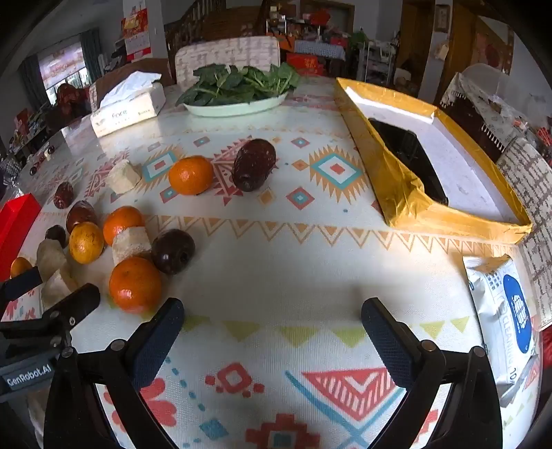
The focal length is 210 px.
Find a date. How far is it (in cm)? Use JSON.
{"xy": [254, 164], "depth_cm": 15.3}
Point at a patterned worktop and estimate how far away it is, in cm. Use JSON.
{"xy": [276, 263], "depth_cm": 13.3}
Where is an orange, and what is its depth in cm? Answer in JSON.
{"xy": [135, 284], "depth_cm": 9.6}
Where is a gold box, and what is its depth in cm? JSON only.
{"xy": [397, 180], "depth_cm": 12.9}
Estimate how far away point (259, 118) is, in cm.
25.7
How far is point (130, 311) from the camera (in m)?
0.097
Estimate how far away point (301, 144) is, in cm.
21.5
